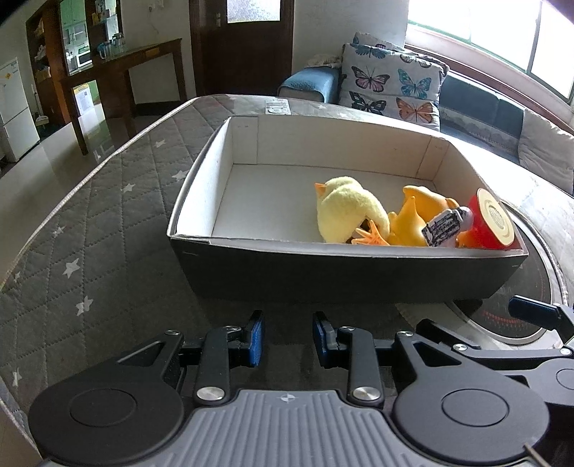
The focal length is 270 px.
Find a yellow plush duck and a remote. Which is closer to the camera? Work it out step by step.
Yellow plush duck: pixel (348, 212), depth ≈ 19.6 cm
Remote: pixel (277, 107), depth ≈ 44.2 cm
Depths: 19.6 < 44.2
Closer to the camera: yellow plush duck
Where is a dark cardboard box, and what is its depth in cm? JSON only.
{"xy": [323, 277], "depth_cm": 16.9}
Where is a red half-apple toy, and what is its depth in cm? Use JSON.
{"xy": [492, 223], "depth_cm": 16.0}
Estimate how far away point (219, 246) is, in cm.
14.9
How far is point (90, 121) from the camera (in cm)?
221.9
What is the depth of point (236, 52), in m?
1.723
